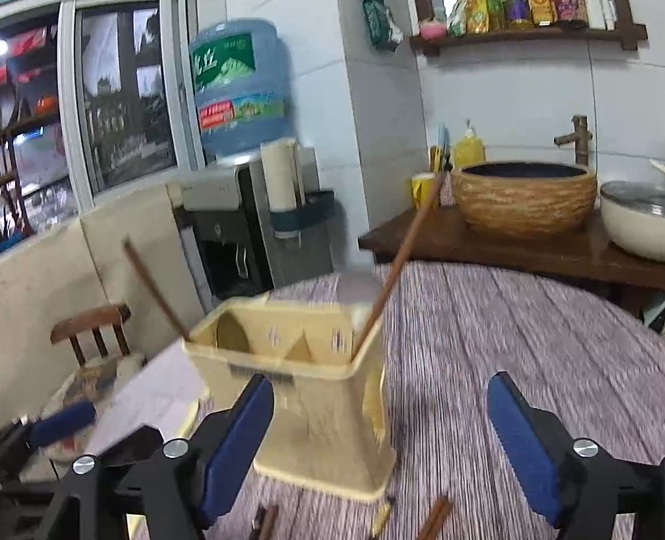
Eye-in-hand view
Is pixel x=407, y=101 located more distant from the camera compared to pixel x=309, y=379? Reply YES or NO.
YES

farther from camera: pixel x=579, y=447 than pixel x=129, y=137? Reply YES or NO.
NO

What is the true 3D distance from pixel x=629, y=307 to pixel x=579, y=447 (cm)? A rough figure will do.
73 centimetres

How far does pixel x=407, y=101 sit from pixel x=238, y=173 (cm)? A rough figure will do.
60 centimetres

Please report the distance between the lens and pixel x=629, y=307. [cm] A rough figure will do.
53 centimetres

